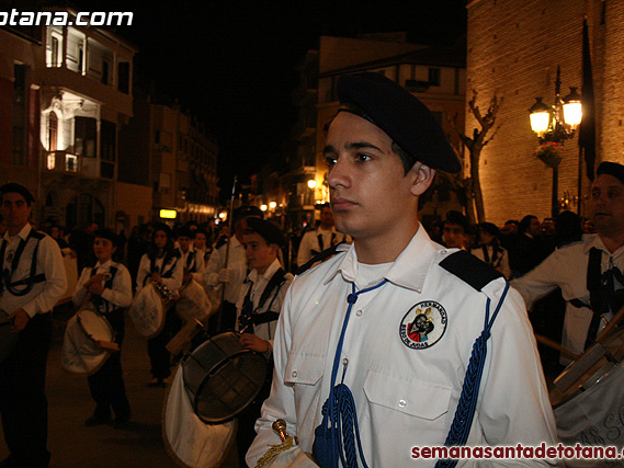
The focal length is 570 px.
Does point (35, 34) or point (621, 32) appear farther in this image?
point (35, 34)

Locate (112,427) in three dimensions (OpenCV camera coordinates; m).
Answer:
(-2.35, 2.29, 6.78)

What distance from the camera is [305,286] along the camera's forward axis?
2.29 metres

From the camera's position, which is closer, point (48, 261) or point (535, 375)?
point (535, 375)

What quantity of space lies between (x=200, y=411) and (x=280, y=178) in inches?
2869

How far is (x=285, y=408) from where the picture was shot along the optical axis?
218cm

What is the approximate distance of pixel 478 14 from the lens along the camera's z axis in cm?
2383

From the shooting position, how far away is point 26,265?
18.7ft

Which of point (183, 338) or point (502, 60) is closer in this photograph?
point (183, 338)

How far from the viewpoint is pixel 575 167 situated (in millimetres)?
17711

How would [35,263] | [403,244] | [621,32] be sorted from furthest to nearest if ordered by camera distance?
[621,32], [35,263], [403,244]

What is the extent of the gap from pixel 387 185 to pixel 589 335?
260 cm

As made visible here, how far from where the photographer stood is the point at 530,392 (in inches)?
66.4

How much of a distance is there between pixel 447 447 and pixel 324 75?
4999 centimetres

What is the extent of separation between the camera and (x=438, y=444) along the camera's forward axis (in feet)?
5.83

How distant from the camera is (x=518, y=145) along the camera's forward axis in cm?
2108

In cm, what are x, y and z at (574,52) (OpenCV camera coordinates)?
(814, -565, 1765)

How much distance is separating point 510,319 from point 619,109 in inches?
662

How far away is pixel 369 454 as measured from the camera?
1.83 meters

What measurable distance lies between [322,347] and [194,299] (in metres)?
7.05

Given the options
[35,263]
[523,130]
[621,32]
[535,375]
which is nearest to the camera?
[535,375]

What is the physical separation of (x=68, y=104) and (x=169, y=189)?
73.7 feet

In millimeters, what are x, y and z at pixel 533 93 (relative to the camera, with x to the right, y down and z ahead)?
(7712, -4885, 19798)
